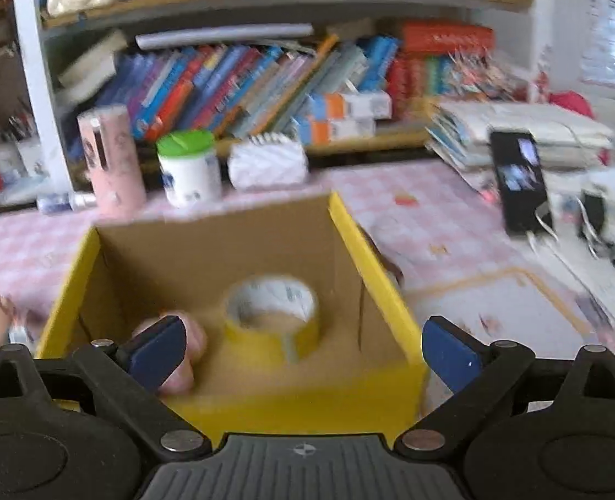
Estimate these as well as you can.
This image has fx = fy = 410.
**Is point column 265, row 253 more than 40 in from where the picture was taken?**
No.

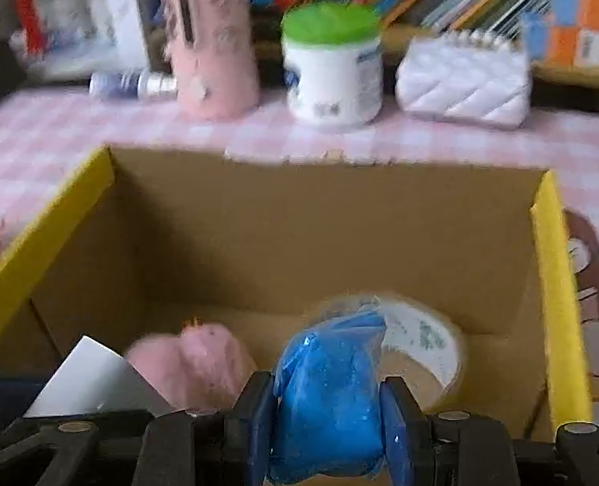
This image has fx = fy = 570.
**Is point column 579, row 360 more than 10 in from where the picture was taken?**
No.

